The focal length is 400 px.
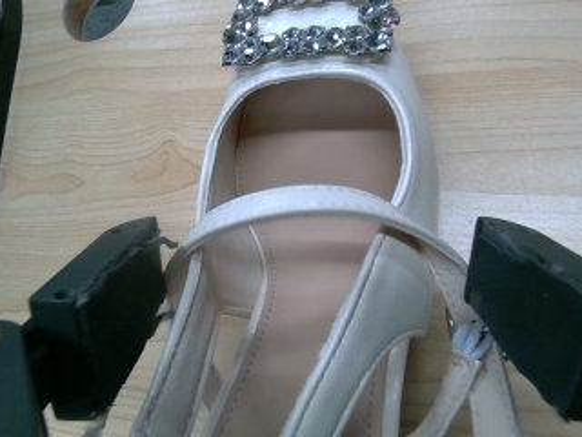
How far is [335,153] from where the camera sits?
14.9 centimetres

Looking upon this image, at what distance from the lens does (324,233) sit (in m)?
0.129

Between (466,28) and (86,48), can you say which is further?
(86,48)

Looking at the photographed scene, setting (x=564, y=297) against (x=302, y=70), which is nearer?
(x=564, y=297)

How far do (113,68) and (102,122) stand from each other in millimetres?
31

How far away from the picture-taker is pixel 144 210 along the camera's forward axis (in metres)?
0.178

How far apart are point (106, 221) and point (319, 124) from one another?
4.30 inches

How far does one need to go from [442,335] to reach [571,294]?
0.076 m

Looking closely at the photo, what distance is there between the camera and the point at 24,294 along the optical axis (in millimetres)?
187

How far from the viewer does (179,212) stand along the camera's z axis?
173 mm

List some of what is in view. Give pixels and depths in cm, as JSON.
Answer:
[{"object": "shoe", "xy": [308, 274], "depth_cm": 13.2}, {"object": "rhinestone buckle", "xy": [311, 31], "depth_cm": 12.2}]

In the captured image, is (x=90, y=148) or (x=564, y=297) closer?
(x=564, y=297)

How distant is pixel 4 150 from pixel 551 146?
25.9cm

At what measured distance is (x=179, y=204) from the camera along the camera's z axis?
0.174 meters

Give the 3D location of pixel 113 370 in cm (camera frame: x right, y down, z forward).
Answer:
(-3.3, 2.9, 7.3)

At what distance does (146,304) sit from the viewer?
0.086 metres

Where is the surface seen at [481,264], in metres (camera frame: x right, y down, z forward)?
(0.042, 0.010, 0.087)

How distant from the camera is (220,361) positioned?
15.2 centimetres
